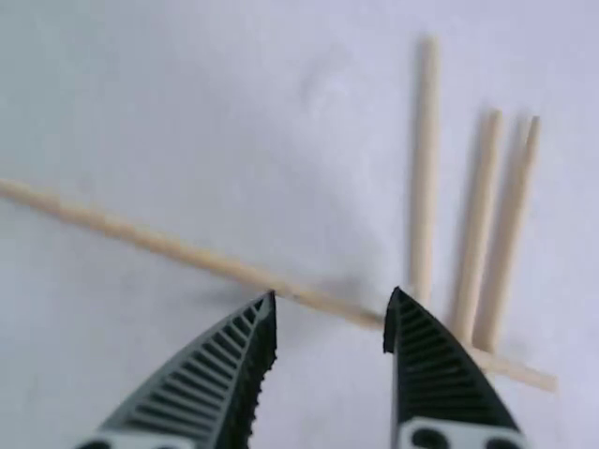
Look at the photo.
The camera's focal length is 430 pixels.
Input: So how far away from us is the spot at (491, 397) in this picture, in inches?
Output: Close to 3.4 inches.
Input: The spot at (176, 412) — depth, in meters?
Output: I'd say 0.086 meters.
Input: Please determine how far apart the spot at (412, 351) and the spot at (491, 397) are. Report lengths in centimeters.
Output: I get 1.9 centimeters.
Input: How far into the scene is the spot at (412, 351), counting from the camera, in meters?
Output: Its depth is about 0.101 meters.
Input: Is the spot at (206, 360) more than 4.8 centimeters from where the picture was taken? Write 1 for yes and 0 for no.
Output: 1
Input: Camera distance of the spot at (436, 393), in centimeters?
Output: Close to 9.0 centimeters.
